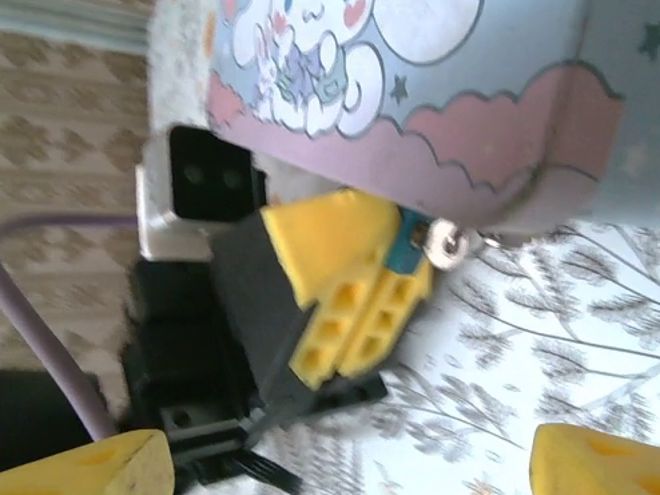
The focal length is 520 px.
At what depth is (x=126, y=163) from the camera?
2.561ft

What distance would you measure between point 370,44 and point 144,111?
76.7 centimetres

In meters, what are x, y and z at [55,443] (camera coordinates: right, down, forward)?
(-0.104, 0.074, 0.199)

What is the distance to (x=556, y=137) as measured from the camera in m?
0.076

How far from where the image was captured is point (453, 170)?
92 mm

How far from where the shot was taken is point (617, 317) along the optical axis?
14.3 cm

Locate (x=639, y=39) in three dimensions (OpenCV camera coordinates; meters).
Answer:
(0.048, -0.032, 0.079)

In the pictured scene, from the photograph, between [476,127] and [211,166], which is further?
[211,166]

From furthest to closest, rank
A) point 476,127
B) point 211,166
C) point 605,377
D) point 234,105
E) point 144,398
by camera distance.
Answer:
point 211,166
point 234,105
point 144,398
point 605,377
point 476,127

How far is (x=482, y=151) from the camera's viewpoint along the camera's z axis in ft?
0.284

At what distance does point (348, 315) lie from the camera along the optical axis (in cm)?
15.9

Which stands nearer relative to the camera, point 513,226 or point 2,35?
point 513,226

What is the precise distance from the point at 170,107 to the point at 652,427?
0.594 meters

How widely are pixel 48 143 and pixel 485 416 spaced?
0.737 m

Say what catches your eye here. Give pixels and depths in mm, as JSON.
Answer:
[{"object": "teal padlock", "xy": [410, 245], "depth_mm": 153}, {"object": "tin", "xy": [446, 52], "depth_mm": 94}]

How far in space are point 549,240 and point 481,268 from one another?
0.031 meters

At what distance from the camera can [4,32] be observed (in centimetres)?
72.5

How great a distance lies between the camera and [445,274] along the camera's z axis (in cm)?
20.5
